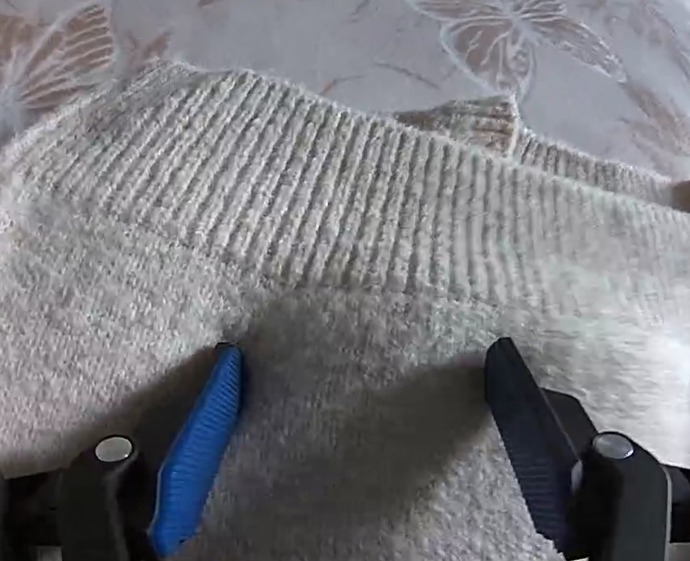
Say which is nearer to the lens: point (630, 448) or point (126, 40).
Point (630, 448)

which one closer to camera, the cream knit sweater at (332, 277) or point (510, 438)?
Point (510, 438)

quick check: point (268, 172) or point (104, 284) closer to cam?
Point (104, 284)

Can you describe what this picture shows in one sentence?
A gripper with two padded fingers is positioned over a light greyish-cream knitted garment with a ribbed band, lying on a pale surface patterned with butterflies.

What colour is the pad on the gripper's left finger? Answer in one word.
Blue

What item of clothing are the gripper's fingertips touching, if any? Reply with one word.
Sweater

